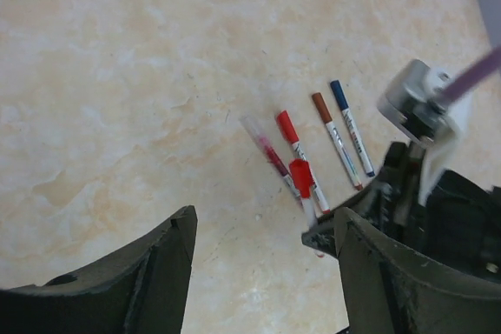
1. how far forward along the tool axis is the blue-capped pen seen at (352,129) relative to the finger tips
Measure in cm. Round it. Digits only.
26
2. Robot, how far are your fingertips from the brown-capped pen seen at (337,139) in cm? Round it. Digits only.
32
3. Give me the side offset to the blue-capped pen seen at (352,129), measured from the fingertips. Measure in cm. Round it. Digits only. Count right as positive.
12
